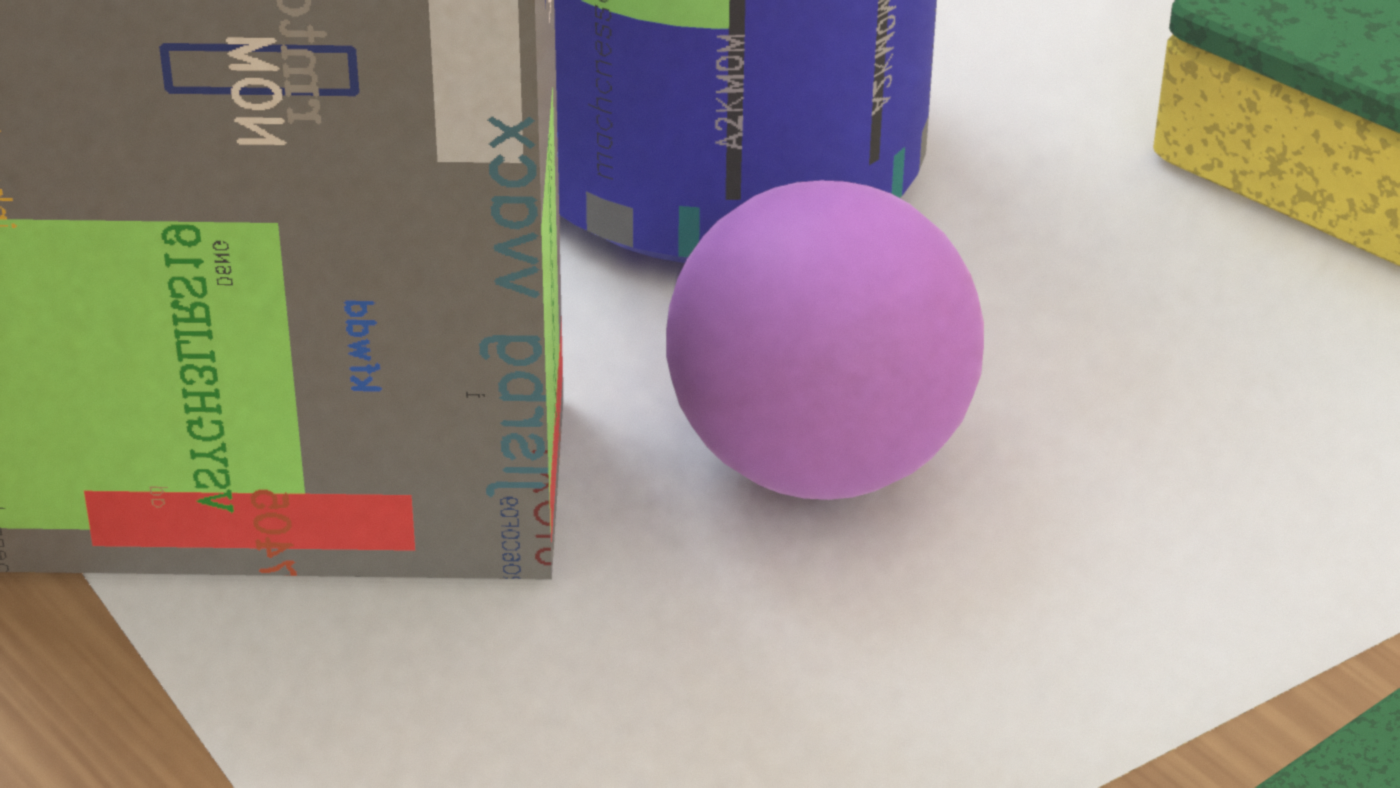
<question>Which has the lower depth value, the point at x=645, y=257 or the ball at pixel x=825, y=339?</question>
<answer>The ball at pixel x=825, y=339</answer>
<question>Estimate the camera's range to the point at x=794, y=281. [centimetres] No need to be exact.</question>
<answer>42 centimeters</answer>
<question>How far is the point at x=806, y=62 from where the picture was taken in centimetres? No need to be exact.</question>
<answer>46 centimeters</answer>
<question>Which is farther out, the point at x=17, y=528 or the point at x=971, y=248?</question>
<answer>The point at x=971, y=248</answer>
<question>is the point at x=570, y=308 further away than 100 centimeters from cam</question>
<answer>Nope</answer>
